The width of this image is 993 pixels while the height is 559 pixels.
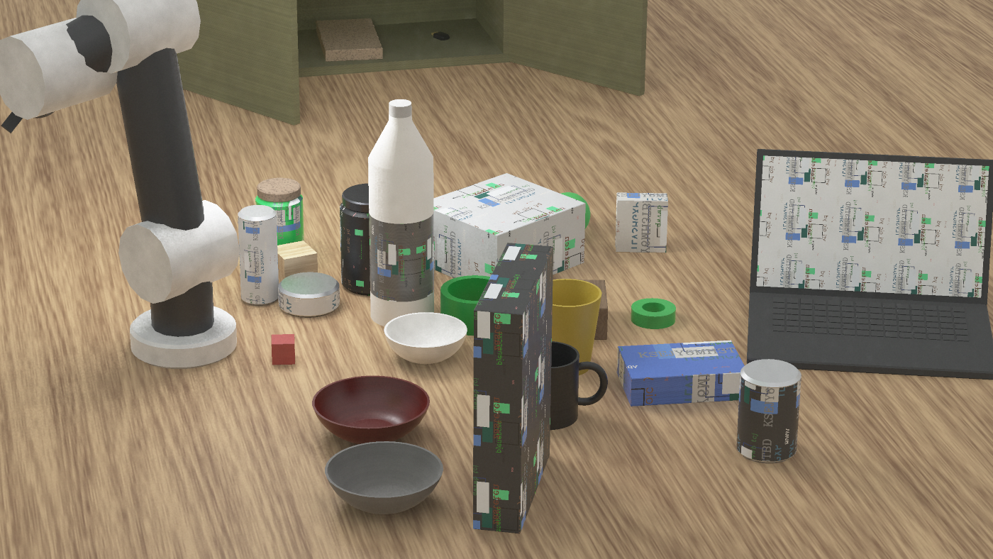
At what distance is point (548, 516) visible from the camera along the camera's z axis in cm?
282.8

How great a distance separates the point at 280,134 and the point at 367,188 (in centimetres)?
63.3

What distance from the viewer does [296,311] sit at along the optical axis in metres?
3.325

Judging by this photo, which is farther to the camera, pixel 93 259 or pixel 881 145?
pixel 881 145

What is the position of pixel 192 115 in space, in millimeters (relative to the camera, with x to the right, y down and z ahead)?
(-513, -277, 4073)

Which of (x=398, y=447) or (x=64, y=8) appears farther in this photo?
(x=64, y=8)

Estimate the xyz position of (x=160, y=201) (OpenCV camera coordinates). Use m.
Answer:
(-0.435, -0.101, 3.124)

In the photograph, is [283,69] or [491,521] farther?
[283,69]

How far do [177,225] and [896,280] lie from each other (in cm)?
100.3

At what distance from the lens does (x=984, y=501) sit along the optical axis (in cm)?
286.8

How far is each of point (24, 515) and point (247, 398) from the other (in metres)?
0.385

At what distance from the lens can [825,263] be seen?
3.375m

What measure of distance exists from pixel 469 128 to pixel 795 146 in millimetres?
541

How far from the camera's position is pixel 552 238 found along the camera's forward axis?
344.4cm

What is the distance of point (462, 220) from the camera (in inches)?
134.15

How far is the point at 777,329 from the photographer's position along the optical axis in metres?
3.275

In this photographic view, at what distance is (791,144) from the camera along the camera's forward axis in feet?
13.008
